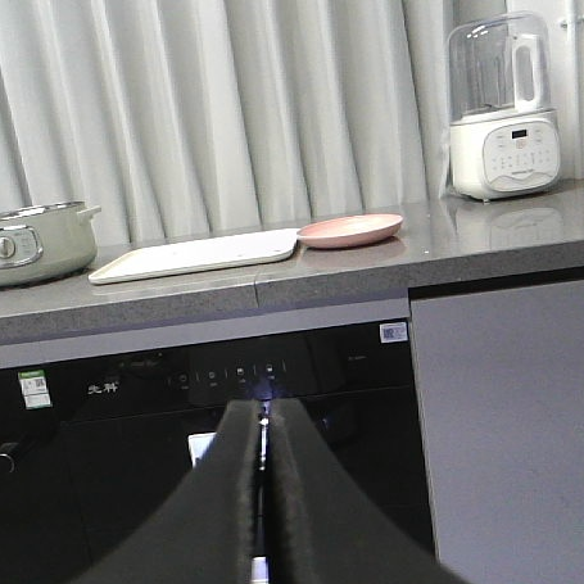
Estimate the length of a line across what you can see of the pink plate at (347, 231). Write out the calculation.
True span ≈ 17.6 cm
Opposite edges: (299, 239), (401, 224)
Apparent span = √((401 - 299)² + (239 - 224)²) = 103 px
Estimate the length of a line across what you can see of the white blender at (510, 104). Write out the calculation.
True span ≈ 21.6 cm
Opposite edges: (450, 109), (549, 102)
Apparent span = √((549 - 450)² + (109 - 102)²) = 99 px
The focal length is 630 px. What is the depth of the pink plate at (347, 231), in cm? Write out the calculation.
Distance from the camera = focal length × true span / apparent span = 630 × 17.6 / 103 = 107.7 cm
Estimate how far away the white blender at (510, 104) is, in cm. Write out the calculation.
Distance from the camera = focal length × true span / apparent span = 630 × 21.6 / 99 = 137.5 cm
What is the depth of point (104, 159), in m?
1.575
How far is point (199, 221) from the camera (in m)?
1.578
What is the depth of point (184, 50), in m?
1.491
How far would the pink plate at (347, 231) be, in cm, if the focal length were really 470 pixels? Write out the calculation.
Distance from the camera = focal length × true span / apparent span = 470 × 17.6 / 103 = 80.3 cm
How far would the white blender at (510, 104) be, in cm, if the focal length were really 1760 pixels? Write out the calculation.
Distance from the camera = focal length × true span / apparent span = 1760 × 21.6 / 99 = 384.0 cm
